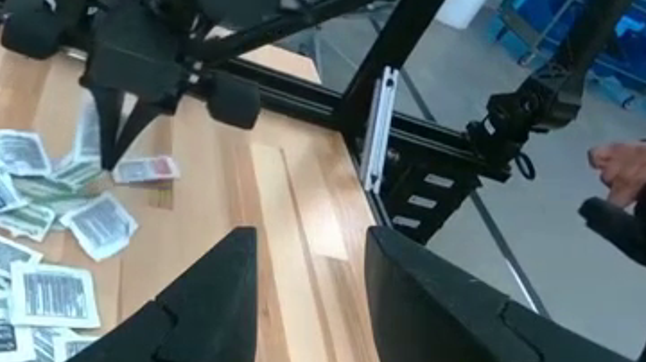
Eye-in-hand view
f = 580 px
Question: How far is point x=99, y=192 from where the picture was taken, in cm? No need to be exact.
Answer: about 47 cm

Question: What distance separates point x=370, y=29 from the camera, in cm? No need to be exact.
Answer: about 361 cm

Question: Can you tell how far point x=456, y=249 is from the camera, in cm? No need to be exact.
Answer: about 234 cm

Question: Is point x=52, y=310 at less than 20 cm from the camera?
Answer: no

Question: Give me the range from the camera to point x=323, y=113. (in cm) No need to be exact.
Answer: about 74 cm

